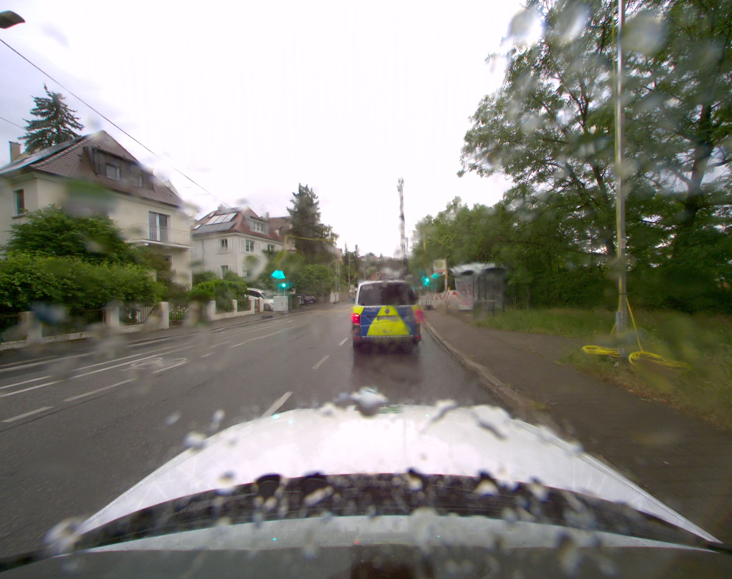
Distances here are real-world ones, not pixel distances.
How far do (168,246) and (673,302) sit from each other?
2918cm

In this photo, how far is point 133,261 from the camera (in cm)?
1560

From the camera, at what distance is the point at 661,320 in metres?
9.20

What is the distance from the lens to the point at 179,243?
23.5 metres

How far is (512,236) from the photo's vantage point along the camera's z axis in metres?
13.1

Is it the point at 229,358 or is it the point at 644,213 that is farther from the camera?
the point at 644,213

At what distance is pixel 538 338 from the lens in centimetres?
857

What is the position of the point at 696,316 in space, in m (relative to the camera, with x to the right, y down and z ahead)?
(10.56, 0.84, 9.23)

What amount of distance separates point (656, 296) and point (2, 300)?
20.8 metres

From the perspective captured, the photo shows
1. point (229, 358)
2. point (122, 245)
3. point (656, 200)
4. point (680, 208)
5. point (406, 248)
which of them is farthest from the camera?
point (406, 248)

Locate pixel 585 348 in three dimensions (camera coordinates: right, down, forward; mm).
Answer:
(3781, 999, 5029)

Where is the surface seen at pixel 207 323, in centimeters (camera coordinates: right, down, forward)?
(-863, 183, 1657)

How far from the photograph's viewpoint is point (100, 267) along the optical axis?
38.2ft

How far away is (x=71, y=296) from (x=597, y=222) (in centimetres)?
1741

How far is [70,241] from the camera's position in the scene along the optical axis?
44.1 feet

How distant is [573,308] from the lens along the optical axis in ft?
45.7

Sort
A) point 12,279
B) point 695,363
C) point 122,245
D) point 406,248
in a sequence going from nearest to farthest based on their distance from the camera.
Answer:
point 695,363, point 12,279, point 122,245, point 406,248

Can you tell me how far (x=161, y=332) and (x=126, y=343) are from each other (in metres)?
3.40

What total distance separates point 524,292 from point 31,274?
24321mm

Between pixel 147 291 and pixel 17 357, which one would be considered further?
pixel 147 291

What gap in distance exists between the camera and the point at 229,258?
113 ft

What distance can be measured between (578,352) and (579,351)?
6.1 inches
